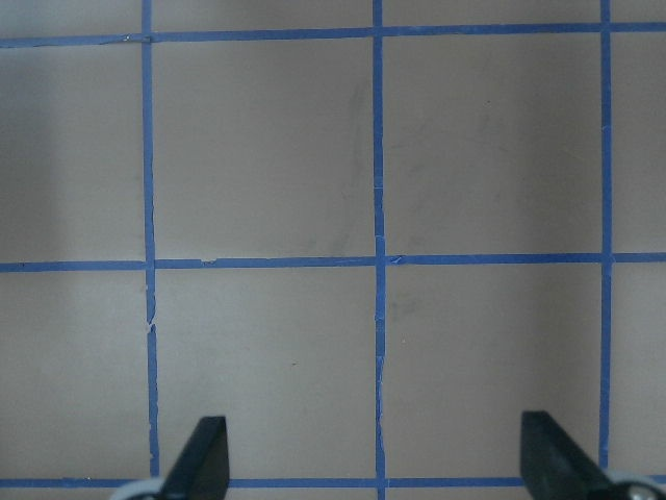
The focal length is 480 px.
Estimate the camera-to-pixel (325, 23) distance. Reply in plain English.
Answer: I'd say 49.9cm.
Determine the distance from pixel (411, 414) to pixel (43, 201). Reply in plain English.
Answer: They're about 45.1cm apart.
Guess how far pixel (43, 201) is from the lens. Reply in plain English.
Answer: Maybe 51.0cm.
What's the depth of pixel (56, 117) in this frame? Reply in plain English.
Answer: About 50.8cm from the camera.
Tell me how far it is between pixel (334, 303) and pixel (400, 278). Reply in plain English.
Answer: Roughly 7.4cm.
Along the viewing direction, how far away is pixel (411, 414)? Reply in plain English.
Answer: Depth: 51.2cm.
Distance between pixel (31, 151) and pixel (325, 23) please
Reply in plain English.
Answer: About 33.7cm, straight-line.
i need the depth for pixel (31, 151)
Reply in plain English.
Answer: It's roughly 50.9cm from the lens.
